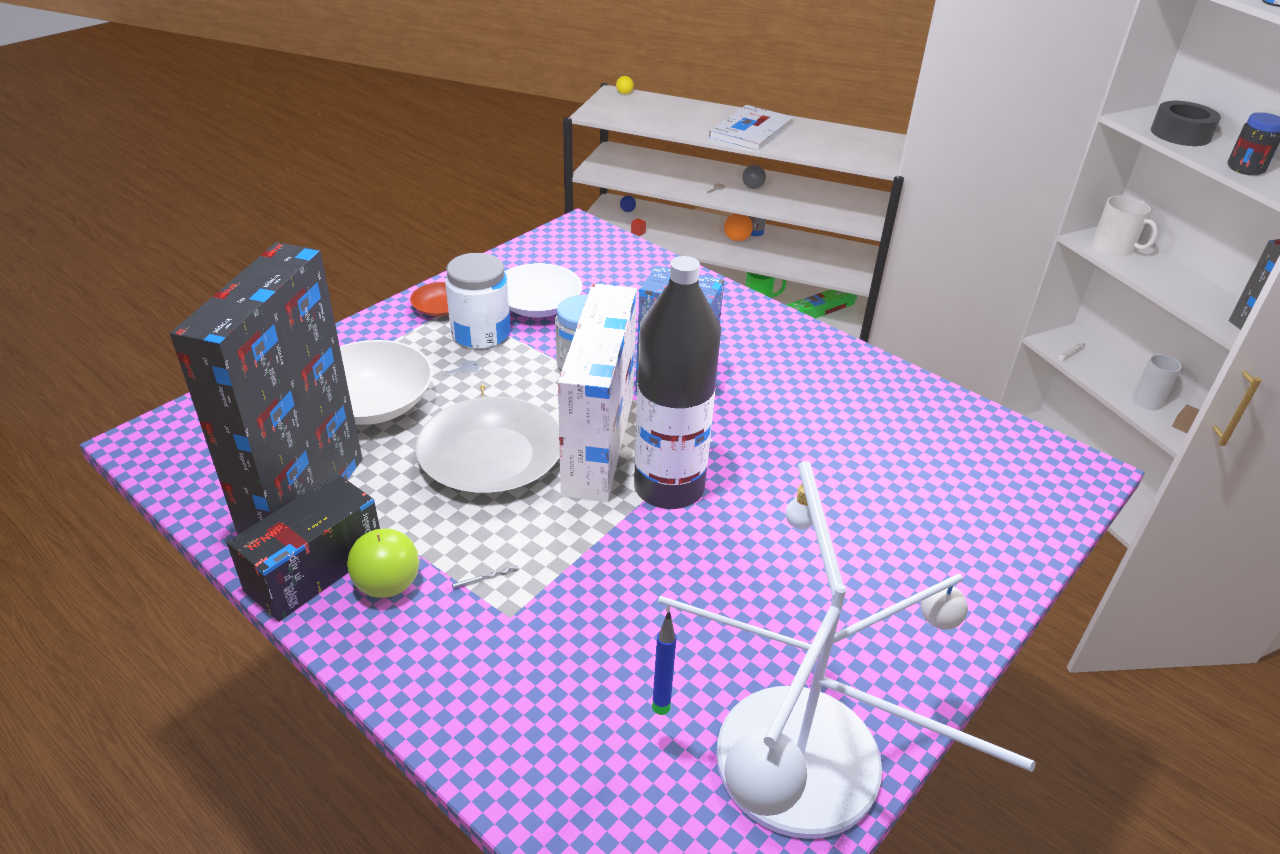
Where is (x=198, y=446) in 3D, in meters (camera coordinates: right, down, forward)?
(-0.556, 0.025, 1.222)

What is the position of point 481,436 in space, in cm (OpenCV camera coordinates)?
(-20.4, 1.2, 124.8)

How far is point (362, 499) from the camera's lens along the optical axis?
1.049m

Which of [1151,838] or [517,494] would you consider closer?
[517,494]

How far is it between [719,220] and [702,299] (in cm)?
156.4

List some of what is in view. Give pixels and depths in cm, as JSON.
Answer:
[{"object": "bowl", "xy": [540, 288], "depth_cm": 152.2}, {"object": "box", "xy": [302, 545], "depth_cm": 99.5}]

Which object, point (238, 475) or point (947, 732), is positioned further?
point (238, 475)

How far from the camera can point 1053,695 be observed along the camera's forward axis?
1.961 metres

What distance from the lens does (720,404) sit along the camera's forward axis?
1.321 meters

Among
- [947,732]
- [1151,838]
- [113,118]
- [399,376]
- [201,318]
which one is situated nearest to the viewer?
[947,732]

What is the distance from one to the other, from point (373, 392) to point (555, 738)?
0.589m

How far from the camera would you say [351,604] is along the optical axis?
40.83 inches

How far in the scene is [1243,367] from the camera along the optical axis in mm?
1503

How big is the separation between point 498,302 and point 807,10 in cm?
285.6

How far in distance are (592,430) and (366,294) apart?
6.947 feet

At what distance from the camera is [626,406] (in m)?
1.254

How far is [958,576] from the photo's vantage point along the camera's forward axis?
0.837m

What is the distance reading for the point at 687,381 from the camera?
104.1cm
